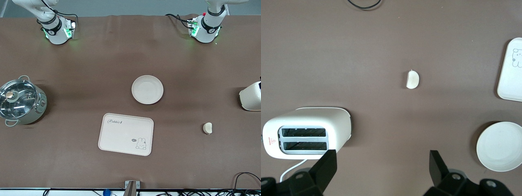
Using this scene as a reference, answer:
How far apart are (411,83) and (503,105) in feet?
1.210

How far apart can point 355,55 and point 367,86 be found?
0.397 ft

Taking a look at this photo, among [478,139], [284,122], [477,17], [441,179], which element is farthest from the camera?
[478,139]

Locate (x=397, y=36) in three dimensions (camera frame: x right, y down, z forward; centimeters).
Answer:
(1.7, -22.7, 57.0)

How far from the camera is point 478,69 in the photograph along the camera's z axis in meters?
0.581

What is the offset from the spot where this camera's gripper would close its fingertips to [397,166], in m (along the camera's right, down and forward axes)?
(0.029, 0.207, 0.469)

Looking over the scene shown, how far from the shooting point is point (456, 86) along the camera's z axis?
590 millimetres

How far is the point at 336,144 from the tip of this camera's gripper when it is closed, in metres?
0.345

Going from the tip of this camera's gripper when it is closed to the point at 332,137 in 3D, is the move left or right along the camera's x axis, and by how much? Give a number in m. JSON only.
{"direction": "left", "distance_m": 0.164}

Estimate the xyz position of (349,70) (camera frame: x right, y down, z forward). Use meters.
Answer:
(-0.162, -0.109, 0.587)

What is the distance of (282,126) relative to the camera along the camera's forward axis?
448mm

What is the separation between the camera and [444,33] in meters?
0.566

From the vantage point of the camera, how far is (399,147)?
623 millimetres

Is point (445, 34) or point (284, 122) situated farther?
point (445, 34)

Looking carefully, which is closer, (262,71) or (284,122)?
(284,122)

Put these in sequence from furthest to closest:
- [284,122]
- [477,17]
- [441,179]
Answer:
[477,17], [284,122], [441,179]

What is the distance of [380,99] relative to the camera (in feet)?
1.968

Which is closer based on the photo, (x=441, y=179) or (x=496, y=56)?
(x=441, y=179)

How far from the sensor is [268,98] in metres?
0.602

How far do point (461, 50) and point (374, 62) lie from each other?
320 millimetres

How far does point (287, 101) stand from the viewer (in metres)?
0.603

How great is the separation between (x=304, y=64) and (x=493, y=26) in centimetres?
70.6

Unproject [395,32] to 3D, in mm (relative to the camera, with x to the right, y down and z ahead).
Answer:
(9, -241, 568)

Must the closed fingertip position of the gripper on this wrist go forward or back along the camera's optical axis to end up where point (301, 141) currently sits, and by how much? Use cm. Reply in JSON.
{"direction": "forward", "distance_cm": 30.2}

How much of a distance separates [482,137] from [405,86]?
1.173 feet

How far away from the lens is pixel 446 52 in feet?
1.885

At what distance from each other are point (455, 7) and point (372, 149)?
0.605 meters
